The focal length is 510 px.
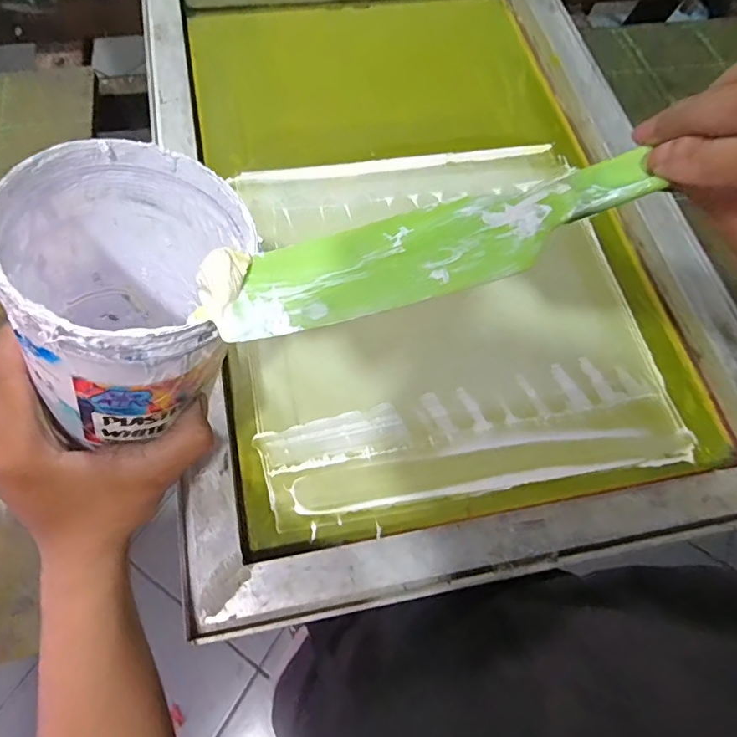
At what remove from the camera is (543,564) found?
1.205 feet

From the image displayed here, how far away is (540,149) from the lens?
0.532 m

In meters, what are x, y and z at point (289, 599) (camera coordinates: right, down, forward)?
(-0.052, 0.147, 0.333)

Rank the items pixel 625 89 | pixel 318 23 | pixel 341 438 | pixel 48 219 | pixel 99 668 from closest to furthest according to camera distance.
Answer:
pixel 48 219 < pixel 99 668 < pixel 341 438 < pixel 318 23 < pixel 625 89

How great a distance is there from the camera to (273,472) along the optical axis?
1.255 ft

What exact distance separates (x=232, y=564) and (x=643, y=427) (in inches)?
13.08

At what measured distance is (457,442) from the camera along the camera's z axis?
41.1cm

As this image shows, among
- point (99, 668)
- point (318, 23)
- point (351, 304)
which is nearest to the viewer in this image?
point (351, 304)

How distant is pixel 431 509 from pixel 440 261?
249 millimetres

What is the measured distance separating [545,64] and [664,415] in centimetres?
40.2

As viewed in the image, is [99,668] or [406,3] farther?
[406,3]

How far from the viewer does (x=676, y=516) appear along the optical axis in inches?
15.28

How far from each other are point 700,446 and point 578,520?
0.138 meters

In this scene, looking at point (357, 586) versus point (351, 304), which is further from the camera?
point (357, 586)

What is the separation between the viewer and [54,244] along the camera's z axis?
0.215 metres

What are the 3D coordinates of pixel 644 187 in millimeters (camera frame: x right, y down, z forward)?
(96, -64, 188)

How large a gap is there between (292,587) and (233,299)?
0.229m

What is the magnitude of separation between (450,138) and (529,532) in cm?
40.8

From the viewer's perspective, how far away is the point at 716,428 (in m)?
0.443

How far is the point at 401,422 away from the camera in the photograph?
16.01 inches

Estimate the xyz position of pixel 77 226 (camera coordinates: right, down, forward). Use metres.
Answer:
(-0.134, -0.065, 0.218)

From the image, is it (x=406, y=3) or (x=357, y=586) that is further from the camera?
(x=406, y=3)

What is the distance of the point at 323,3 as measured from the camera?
0.568 metres
